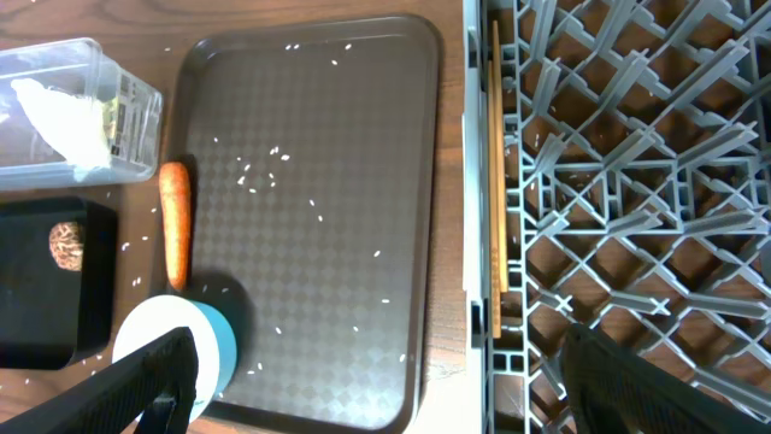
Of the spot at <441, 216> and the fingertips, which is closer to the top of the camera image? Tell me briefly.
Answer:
The spot at <441, 216> is closer to the top edge than the fingertips.
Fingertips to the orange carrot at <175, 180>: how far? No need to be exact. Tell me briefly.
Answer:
39 cm in a straight line.
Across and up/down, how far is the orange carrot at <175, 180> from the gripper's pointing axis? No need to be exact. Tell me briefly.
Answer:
Move 22 cm to the left and 7 cm down.
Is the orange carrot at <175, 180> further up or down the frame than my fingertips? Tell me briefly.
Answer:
The orange carrot at <175, 180> is further up in the frame.
